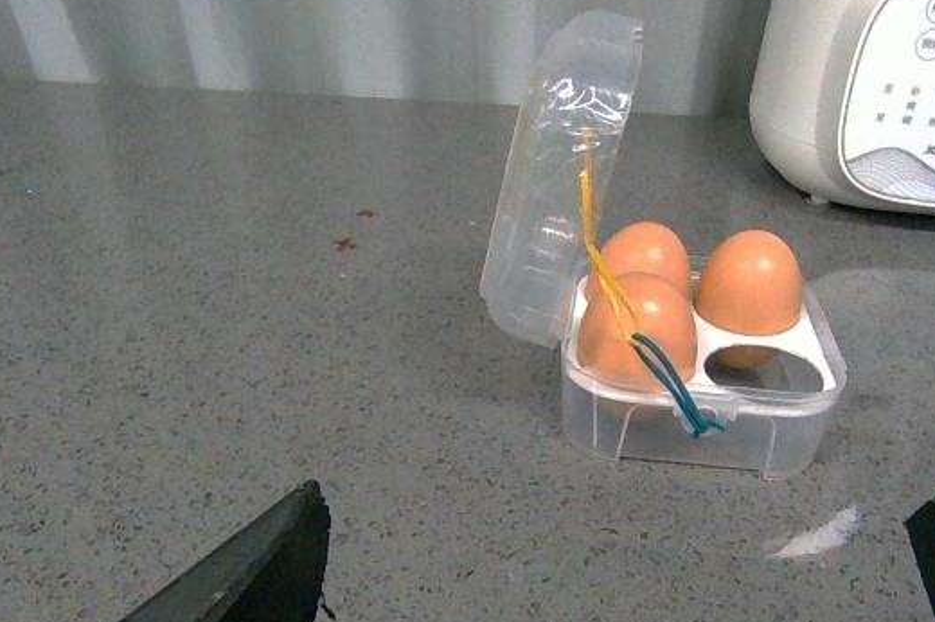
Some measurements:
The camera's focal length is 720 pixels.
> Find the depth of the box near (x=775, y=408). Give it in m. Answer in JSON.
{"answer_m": 0.238}
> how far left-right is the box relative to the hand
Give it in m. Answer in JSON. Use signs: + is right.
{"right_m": 0.064}
